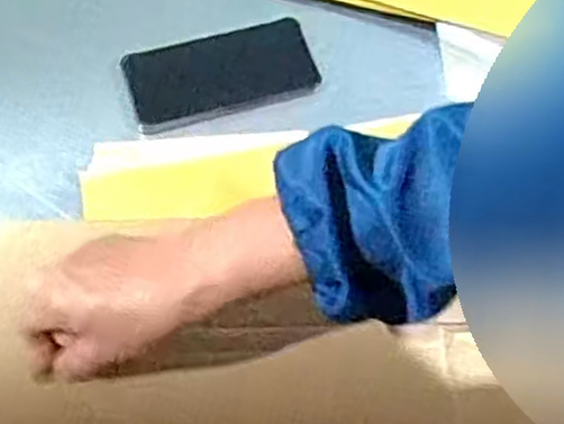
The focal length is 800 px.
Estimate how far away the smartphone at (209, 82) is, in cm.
68.9
